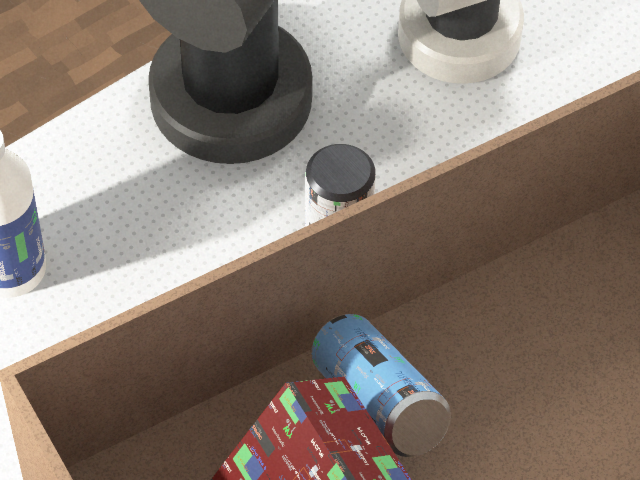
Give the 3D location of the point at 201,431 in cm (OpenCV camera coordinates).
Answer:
(-9.1, 14.7, 168.2)

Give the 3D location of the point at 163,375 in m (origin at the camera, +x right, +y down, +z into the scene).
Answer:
(-0.117, 0.101, 1.629)

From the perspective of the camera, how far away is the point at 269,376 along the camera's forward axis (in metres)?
1.71

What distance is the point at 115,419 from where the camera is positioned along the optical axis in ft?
5.39

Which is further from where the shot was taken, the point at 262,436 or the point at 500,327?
the point at 500,327

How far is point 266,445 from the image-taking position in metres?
1.52

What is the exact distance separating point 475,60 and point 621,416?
33.9 centimetres

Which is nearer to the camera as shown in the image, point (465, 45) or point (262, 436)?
point (262, 436)

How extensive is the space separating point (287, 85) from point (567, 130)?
27.2 centimetres

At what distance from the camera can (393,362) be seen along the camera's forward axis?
62.31 inches

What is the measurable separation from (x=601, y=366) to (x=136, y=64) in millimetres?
1148

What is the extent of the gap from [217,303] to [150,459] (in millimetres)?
156

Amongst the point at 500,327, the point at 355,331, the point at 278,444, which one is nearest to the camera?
the point at 278,444

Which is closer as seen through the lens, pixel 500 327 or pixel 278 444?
pixel 278 444

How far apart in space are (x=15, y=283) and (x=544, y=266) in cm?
42.4

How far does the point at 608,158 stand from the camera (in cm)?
173.3

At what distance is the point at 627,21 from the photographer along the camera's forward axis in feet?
6.25

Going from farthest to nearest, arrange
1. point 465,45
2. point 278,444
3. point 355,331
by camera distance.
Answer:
point 465,45, point 355,331, point 278,444

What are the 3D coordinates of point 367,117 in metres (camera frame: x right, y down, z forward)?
(0.040, -0.103, 1.847)

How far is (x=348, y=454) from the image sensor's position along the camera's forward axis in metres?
1.49

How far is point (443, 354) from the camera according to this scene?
1720mm

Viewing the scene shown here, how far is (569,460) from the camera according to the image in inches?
65.81

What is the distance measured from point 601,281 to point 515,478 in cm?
19.2
